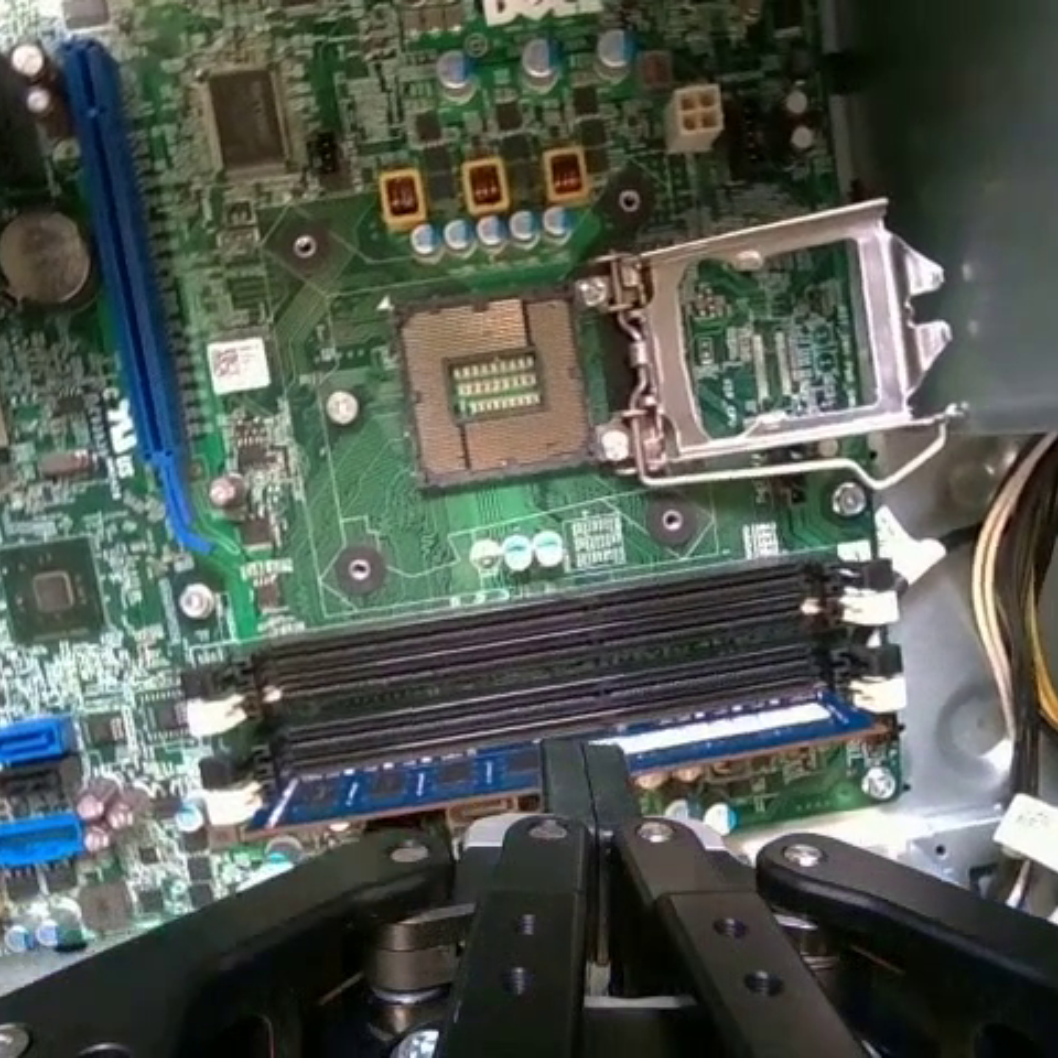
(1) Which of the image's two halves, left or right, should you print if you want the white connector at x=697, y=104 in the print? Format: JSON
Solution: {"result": "right"}
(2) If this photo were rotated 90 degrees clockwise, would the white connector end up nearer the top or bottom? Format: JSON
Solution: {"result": "bottom"}
